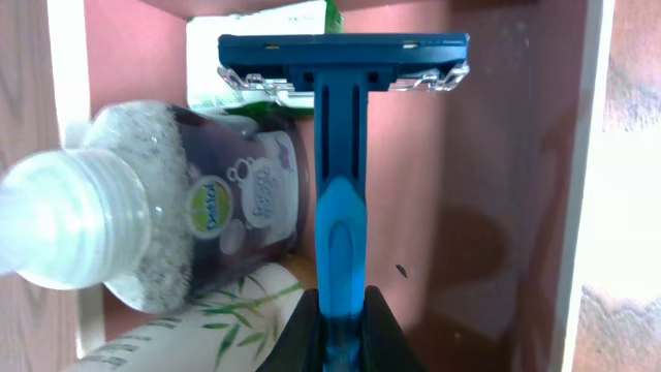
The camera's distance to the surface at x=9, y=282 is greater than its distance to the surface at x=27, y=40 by 5.2 cm.
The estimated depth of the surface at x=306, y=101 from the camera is 16.5 cm.
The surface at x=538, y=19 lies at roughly 14.7 cm from the camera.
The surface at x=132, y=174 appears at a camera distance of 10.4 cm.
